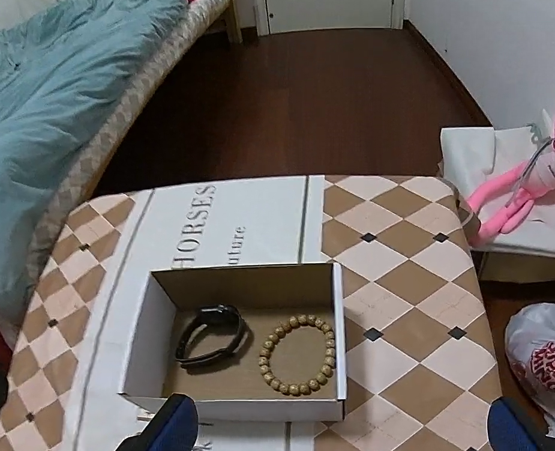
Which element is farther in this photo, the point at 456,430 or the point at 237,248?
the point at 237,248

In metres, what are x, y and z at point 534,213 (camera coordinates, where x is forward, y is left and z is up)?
(0.719, -0.591, 0.053)

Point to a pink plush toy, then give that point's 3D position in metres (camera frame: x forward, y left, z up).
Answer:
(543,181), at (0.691, -0.597, 0.130)

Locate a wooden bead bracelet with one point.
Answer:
[298, 346]

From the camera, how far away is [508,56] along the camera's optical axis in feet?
3.124

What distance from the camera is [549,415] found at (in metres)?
0.540

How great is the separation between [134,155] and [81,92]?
0.817m

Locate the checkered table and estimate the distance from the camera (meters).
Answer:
[405,367], 0.304 meters

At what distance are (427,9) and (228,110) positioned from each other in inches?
48.28

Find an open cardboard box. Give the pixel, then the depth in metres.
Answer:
[135,343], 0.292 metres

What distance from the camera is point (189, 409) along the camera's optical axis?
3.89 inches

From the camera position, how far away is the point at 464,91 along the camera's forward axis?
54.36 inches

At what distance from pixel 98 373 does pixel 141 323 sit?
112 mm

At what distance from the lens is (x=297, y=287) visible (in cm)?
33.7

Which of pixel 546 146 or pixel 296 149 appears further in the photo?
pixel 296 149

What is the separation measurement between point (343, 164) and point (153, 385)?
102.8 centimetres

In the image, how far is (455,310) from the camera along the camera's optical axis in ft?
1.094

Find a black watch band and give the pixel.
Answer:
[213, 342]

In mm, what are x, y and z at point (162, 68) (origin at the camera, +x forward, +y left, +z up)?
(1017, 359, 481)

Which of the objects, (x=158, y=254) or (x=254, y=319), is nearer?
(x=254, y=319)

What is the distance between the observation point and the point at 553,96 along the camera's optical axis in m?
0.747

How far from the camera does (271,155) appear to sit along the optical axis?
1.298 metres
